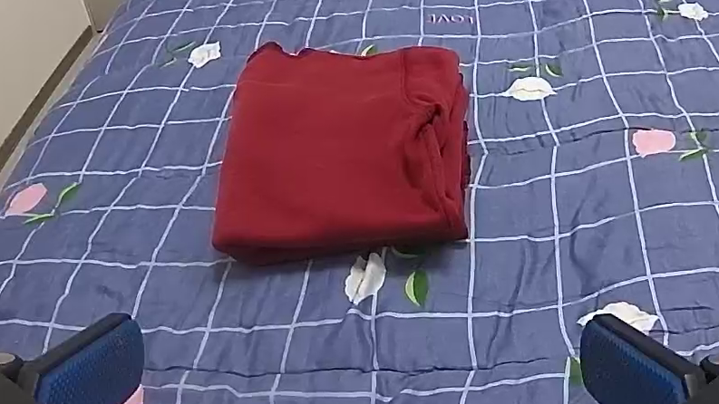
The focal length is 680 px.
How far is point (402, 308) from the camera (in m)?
0.465
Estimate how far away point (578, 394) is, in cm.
39.4
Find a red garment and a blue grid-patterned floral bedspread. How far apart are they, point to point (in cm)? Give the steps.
Red garment: pixel (345, 151), depth: about 53.5 cm
Blue grid-patterned floral bedspread: pixel (683, 143), depth: about 55.4 cm
Gap across the image: about 29.6 cm
Depth gap = 55.4 - 53.5 = 1.9 cm
Distance = sqrt(gap across the image^2 + depth gap^2) = sqrt(29.6^2 + 1.9^2) = 29.7 cm
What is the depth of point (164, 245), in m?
0.549
